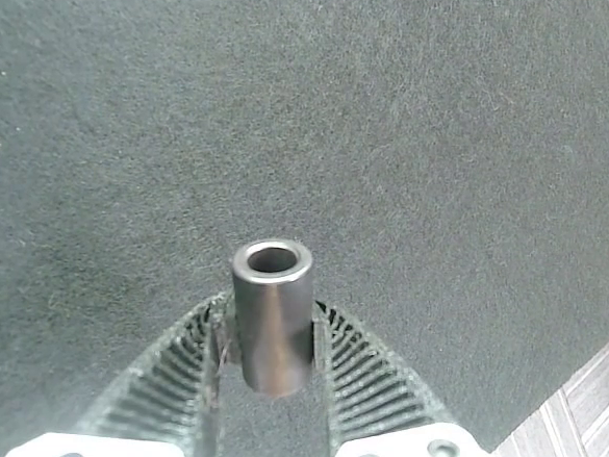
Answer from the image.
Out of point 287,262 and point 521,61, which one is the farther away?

point 521,61

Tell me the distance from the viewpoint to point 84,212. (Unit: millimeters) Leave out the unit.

152

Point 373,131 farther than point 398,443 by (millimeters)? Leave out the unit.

143

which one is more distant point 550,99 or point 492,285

point 550,99

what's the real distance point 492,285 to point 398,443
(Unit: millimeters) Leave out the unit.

189

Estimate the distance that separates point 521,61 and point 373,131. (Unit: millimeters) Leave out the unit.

129

